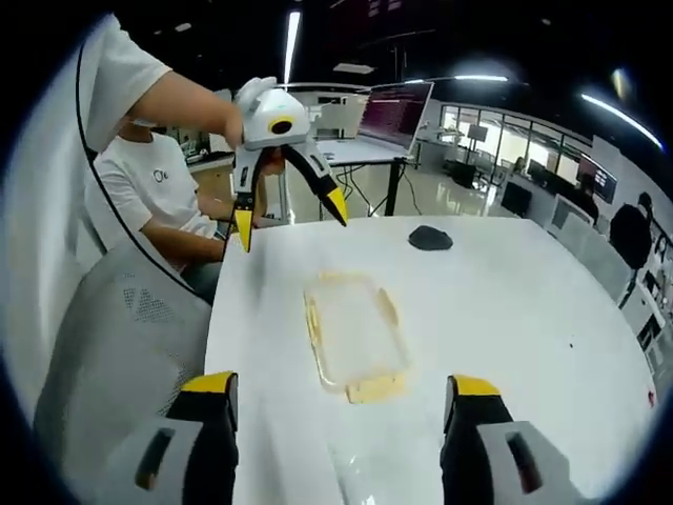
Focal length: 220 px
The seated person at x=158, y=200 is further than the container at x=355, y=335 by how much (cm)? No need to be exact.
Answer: It's 22 centimeters deeper.
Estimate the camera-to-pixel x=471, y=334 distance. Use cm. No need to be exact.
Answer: 27 centimeters.
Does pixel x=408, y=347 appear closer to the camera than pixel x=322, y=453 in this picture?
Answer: Nope
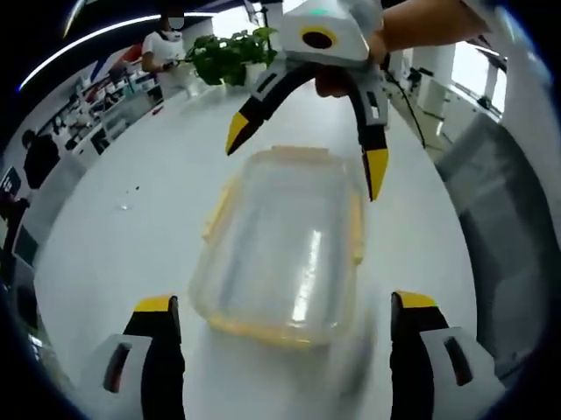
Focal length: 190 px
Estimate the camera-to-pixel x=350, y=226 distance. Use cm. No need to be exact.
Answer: 21 centimeters.
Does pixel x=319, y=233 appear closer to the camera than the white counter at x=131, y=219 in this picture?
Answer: Yep
